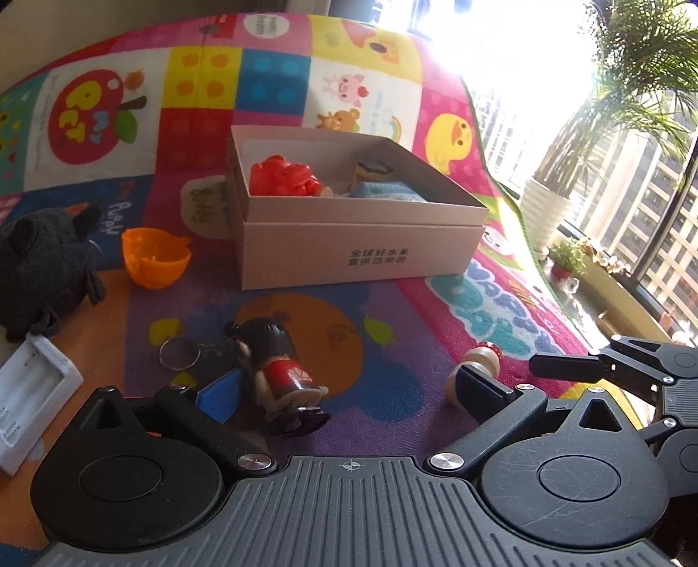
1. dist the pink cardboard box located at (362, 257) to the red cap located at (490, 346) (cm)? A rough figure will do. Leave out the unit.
11
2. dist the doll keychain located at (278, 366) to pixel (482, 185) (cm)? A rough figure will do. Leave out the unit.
59
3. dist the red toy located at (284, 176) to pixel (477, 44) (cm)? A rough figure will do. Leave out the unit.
254
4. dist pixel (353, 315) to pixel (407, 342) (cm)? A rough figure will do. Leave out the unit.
4
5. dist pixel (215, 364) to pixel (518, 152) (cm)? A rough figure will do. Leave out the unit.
224
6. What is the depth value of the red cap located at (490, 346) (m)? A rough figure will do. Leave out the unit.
0.19
